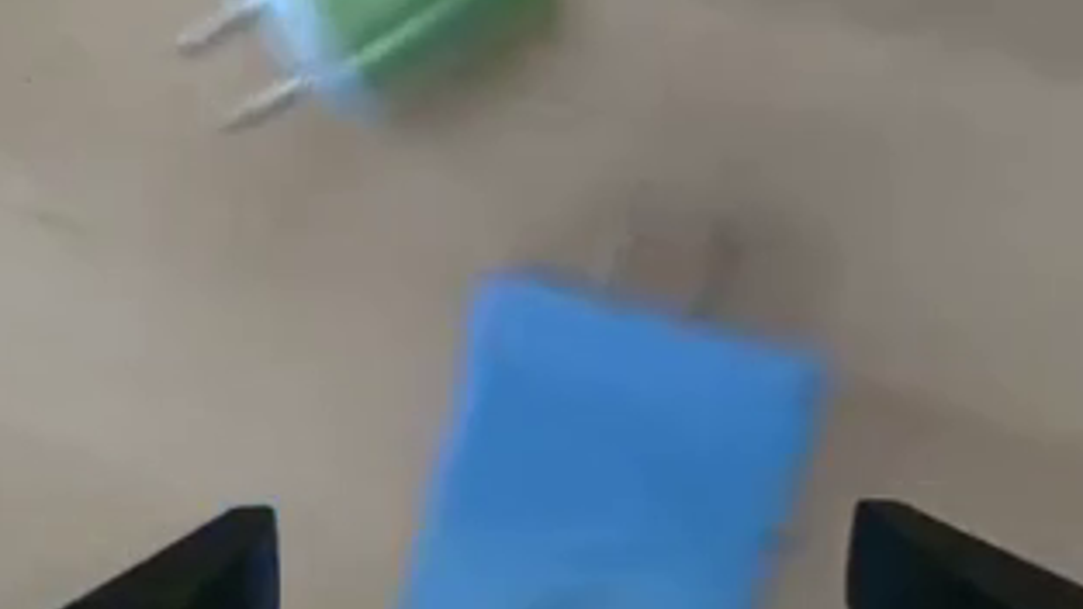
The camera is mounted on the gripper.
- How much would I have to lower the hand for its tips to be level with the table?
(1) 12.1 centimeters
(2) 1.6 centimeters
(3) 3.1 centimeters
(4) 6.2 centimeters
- 4
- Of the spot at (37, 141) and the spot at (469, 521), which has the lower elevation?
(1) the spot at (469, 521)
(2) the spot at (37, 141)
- 2
